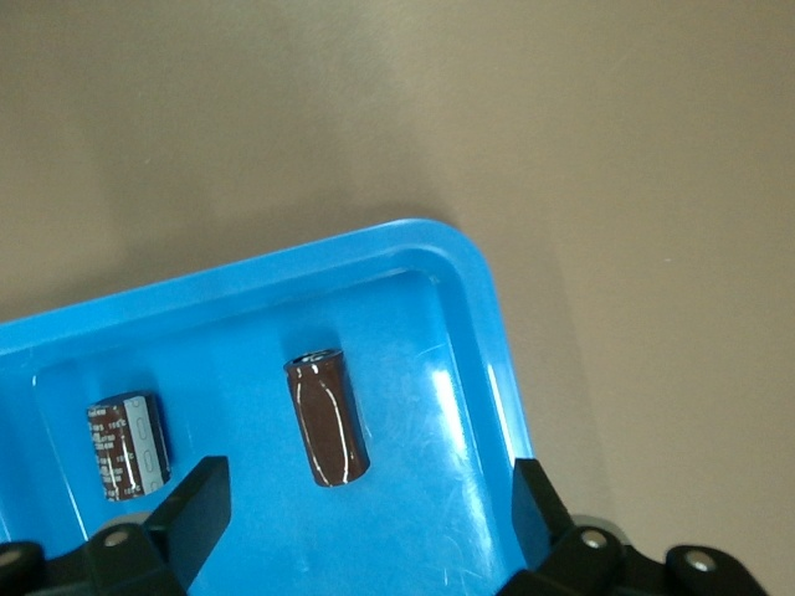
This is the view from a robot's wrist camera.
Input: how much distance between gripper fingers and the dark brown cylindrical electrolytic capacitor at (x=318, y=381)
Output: 7.2 centimetres
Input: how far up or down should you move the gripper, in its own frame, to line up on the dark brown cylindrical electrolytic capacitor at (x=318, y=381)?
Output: 2.0 centimetres up
